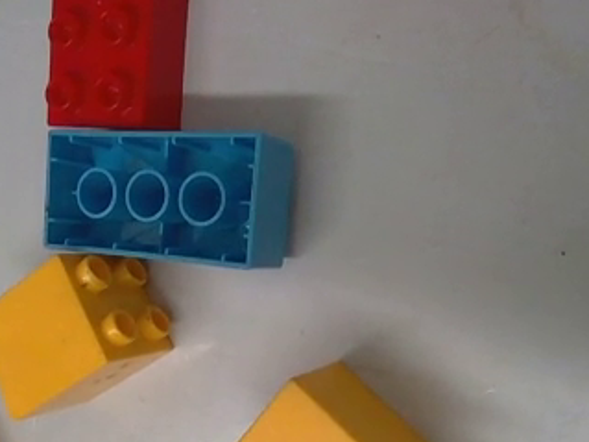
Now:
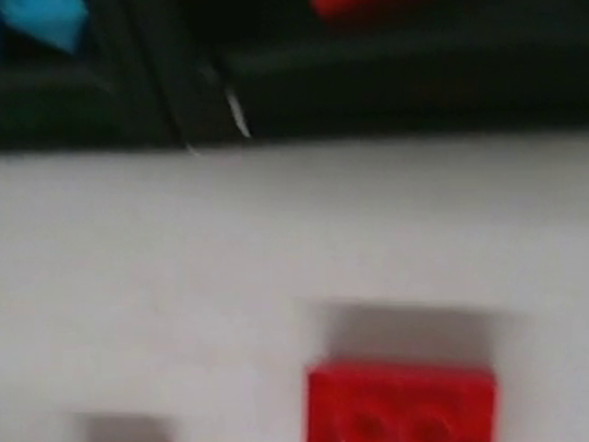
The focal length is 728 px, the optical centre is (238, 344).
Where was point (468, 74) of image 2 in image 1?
out of view
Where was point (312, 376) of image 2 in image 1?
out of view
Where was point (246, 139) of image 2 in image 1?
out of view
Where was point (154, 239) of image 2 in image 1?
out of view
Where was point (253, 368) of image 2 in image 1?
out of view
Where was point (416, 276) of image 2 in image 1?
out of view
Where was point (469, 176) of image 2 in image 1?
out of view
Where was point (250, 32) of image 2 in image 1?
out of view
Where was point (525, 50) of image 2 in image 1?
out of view
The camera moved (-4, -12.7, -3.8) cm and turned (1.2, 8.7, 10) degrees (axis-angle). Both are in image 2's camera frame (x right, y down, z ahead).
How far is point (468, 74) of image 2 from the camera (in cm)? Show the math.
Same point in image 1: out of view, so can't triangulate
Depth ≈ 15.1 cm
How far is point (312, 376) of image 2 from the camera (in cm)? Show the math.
Same point in image 1: out of view, so can't triangulate
Depth ≈ 18.9 cm
